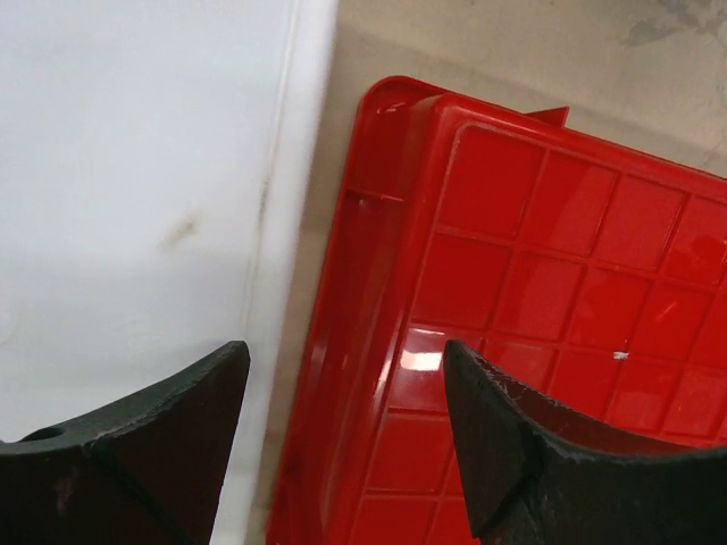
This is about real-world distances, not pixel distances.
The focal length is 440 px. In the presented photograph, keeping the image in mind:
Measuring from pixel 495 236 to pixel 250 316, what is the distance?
99 mm

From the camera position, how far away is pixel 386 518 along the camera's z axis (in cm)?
19.8

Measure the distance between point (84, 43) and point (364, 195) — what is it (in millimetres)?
123

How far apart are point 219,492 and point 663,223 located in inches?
8.05

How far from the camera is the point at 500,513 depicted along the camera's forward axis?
0.295 feet

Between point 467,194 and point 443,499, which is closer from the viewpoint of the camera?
point 467,194

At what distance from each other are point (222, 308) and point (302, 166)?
55 millimetres

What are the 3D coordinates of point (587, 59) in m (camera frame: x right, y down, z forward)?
(0.125, -0.124, 0.249)

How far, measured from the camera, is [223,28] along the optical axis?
0.131 meters

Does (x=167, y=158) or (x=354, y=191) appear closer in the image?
(x=167, y=158)

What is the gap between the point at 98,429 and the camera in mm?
74

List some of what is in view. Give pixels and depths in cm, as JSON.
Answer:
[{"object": "white plastic basket", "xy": [136, 170], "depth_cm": 13.5}]

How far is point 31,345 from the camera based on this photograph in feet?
0.460

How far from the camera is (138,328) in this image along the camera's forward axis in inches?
5.77

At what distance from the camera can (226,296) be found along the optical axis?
0.494ft

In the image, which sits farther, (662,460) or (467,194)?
(467,194)

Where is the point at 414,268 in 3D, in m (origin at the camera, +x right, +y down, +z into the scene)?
(0.017, -0.003, 0.171)

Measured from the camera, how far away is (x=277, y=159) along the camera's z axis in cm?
14.4
